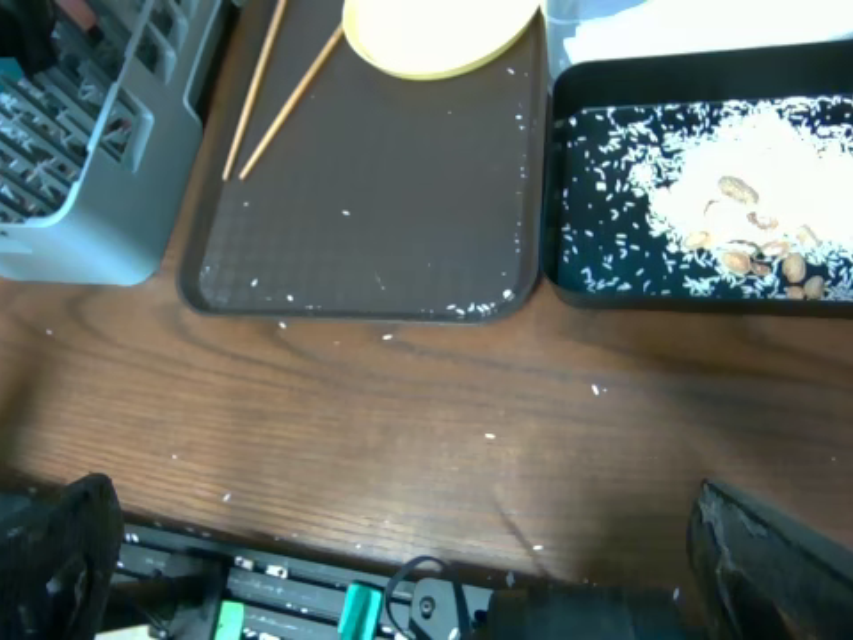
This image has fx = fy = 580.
Would a move to the left bring the gripper in line with the black tray @ (663, 91)?
Nope

need the TCP aimed at the black tray @ (663, 91), camera frame up or down?
Camera frame says up.

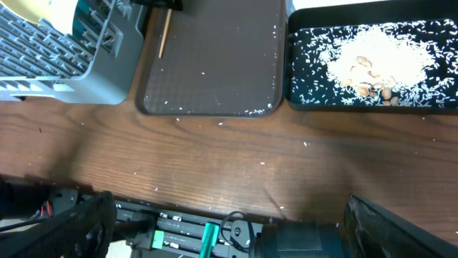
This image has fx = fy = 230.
Would a move to the left bring the gripper in line with the black tray @ (305, 78)?
Nope

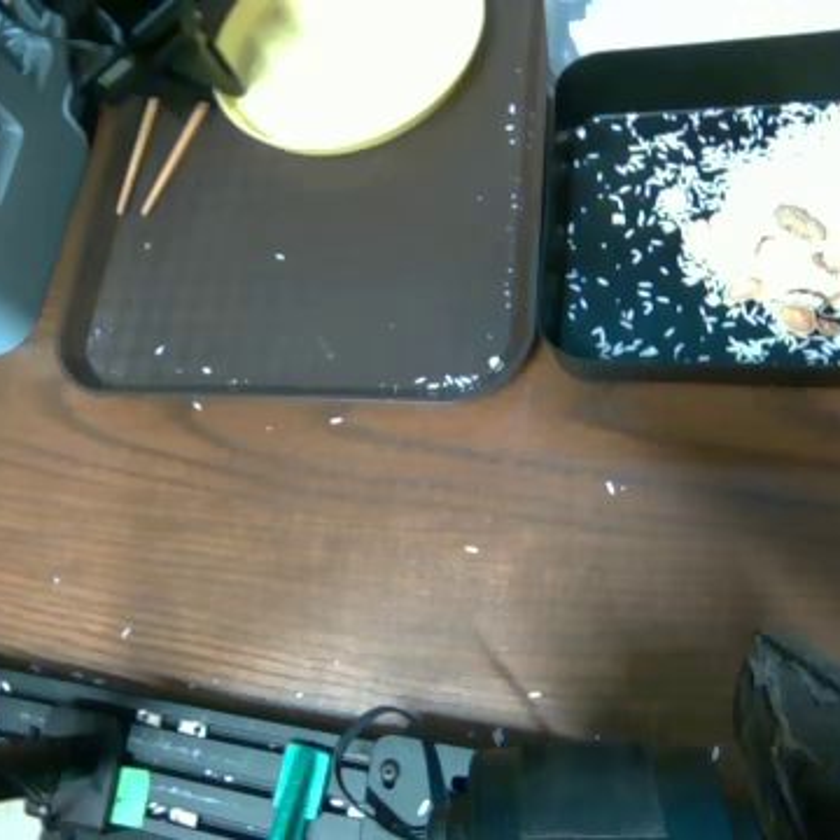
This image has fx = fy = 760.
Would a move to the left bring the gripper in line with the black tray @ (719, 92)?
Nope

